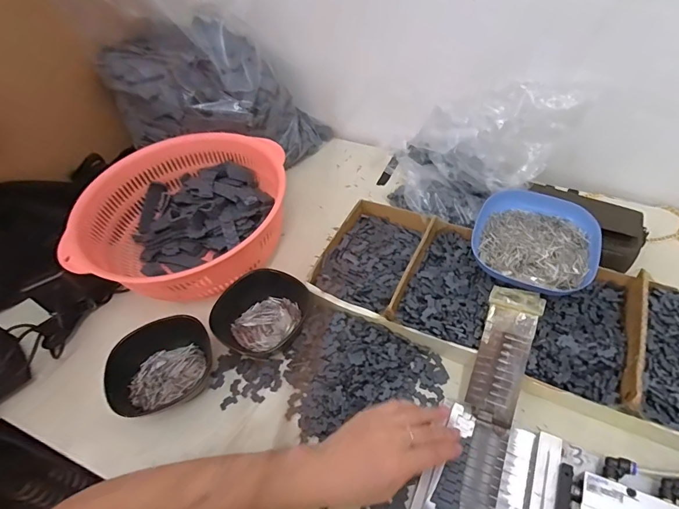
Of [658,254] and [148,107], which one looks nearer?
[658,254]

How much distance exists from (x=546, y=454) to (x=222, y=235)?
18.69 inches

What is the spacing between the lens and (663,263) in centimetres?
49.0

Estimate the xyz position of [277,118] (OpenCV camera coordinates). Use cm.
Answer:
(-9.3, -20.8, 63.2)

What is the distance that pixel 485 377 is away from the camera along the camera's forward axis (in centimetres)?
40.2

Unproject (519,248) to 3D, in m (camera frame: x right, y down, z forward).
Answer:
(0.220, -0.007, 0.473)

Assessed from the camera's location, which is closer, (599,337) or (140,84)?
(599,337)

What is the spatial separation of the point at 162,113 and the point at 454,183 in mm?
438

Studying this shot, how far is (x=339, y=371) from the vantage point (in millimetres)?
454

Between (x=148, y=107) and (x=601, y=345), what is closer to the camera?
(x=601, y=345)

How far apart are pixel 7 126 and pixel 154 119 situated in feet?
0.623

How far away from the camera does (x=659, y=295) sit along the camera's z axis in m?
0.422

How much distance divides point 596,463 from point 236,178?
0.571 meters

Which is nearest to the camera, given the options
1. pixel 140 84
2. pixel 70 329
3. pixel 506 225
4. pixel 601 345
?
pixel 601 345

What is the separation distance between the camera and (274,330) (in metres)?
0.501

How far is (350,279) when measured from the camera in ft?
1.734

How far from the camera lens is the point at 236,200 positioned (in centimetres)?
60.6

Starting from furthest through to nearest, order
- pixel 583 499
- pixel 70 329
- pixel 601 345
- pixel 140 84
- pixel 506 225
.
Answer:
pixel 140 84
pixel 70 329
pixel 506 225
pixel 601 345
pixel 583 499

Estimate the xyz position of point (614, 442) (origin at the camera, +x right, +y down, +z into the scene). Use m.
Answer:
(0.271, 0.185, 0.374)

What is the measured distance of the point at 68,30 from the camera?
1.964 feet

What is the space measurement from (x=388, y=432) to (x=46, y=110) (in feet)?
2.220

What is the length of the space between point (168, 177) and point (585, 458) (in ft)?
2.117

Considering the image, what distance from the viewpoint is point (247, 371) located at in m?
0.484
